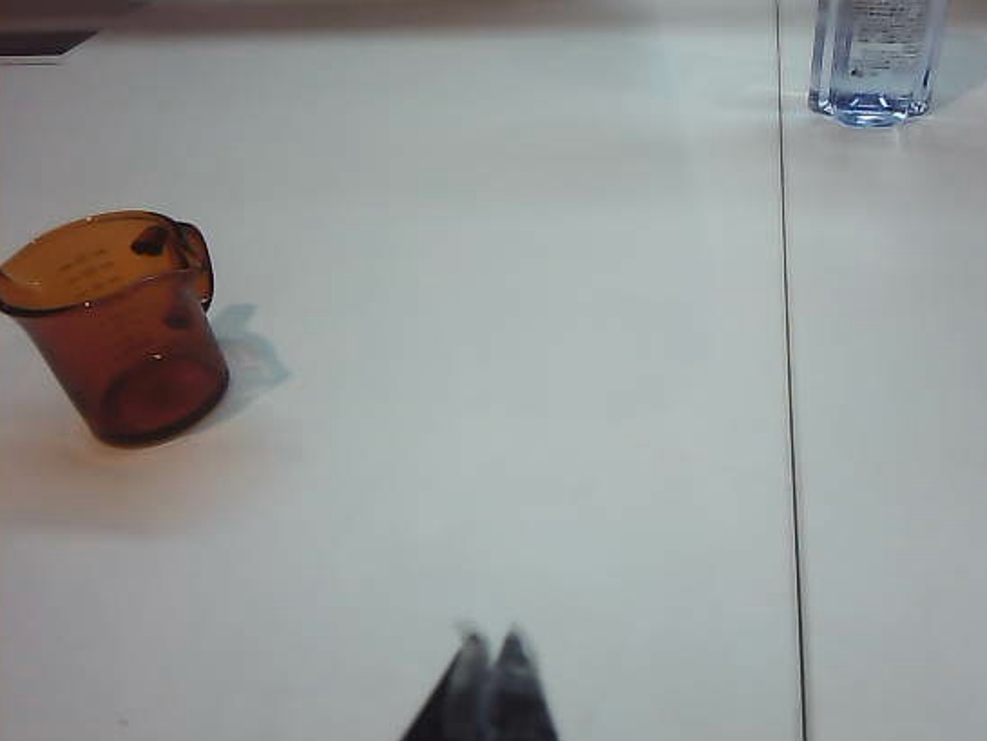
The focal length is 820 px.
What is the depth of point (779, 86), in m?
0.475
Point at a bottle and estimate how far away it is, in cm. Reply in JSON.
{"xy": [884, 6], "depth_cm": 38.6}
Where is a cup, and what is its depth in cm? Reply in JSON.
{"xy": [116, 327], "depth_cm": 25.8}
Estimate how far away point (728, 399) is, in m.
0.282
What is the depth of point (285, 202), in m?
0.415
